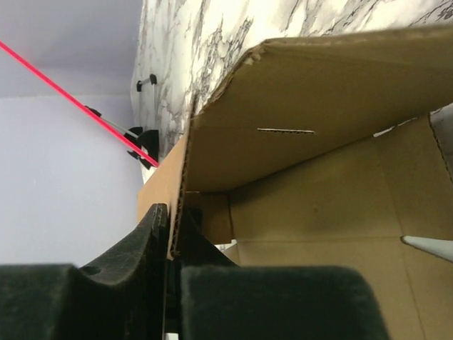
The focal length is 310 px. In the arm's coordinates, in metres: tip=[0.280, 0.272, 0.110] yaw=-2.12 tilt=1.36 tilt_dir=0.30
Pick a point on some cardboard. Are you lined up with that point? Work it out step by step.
Cardboard: at (308, 188)
Where the gripper would land, going straight down: (339, 196)
Gap right in the picture ≈ -0.026 m
Gap up in the picture ≈ -0.001 m
Picture right, in the arm's axes = (cos(yaw), sin(yaw)) = (cos(-2.12), sin(-2.12)) = (-0.522, -0.853)
Picture up, in the arm's axes = (-sin(yaw), cos(yaw)) = (0.853, -0.522)
Move = gap right × picture right + gap up × picture up = -0.026 × (-0.522, -0.853) + (-0.001) × (0.853, -0.522) = (0.013, 0.023) m
Target = tip + move = (0.280, 0.272) + (0.013, 0.023) = (0.293, 0.295) m
Distance to move = √(0.013² + 0.023²) = 0.026 m
Lined up (within 0.02 m)? 0.026 ≥ 0.02, so no
